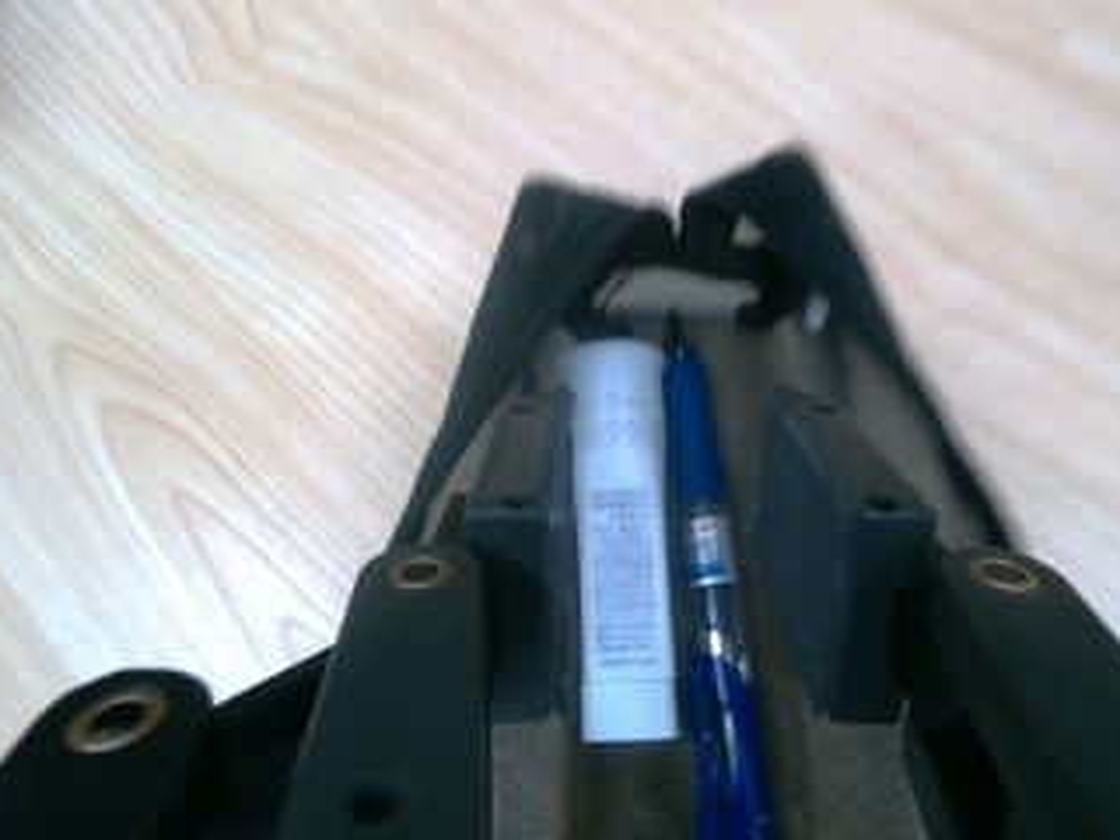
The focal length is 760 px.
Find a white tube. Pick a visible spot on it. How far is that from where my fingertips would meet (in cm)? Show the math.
Where the fingertips would meet: pixel (650, 463), depth: about 11.2 cm
White tube: pixel (621, 540), depth: about 17.0 cm
Forward = object depth - fingertip depth = 17.0 - 11.2 = 5.8 cm
Right of the fingertips: about -0.2 cm
Down from the fingertips: about 2.1 cm
Distance = sqrt(forward^2 + right^2 + down^2) = sqrt(5.8^2 + (-0.2)^2 + 2.1^2) = 6.2 cm
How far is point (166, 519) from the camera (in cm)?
20.4
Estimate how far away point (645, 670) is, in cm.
15.9
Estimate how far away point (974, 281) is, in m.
0.208
